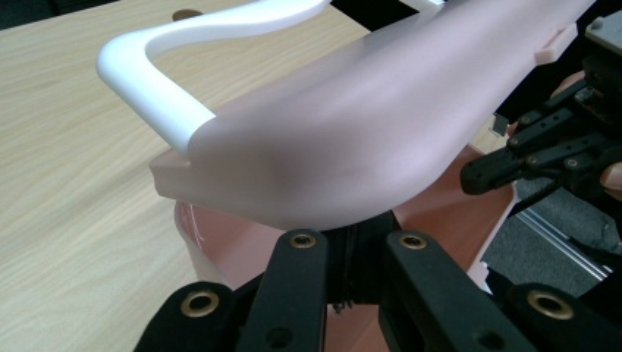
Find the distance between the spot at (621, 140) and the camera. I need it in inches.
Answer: 9
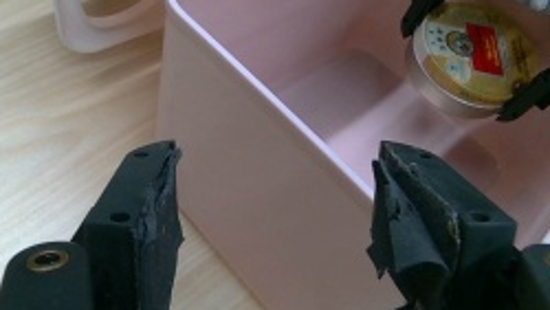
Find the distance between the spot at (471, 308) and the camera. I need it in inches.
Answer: 3
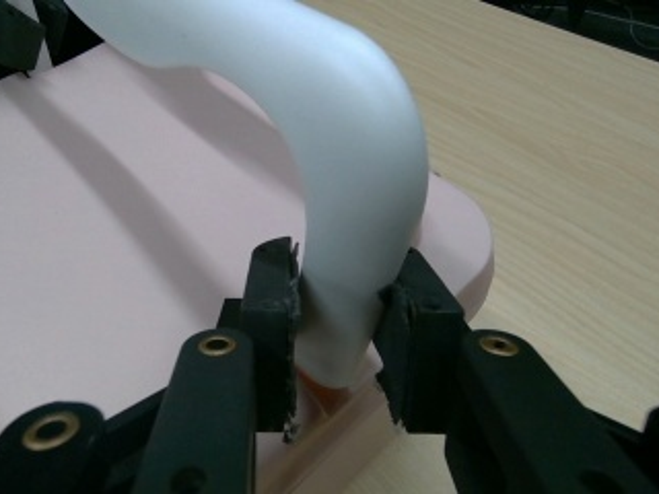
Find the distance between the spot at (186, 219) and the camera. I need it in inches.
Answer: 6
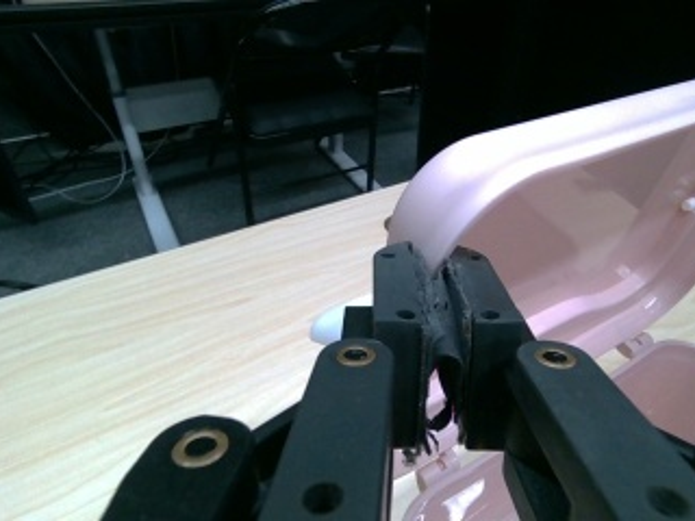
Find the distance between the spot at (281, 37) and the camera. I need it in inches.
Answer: 45
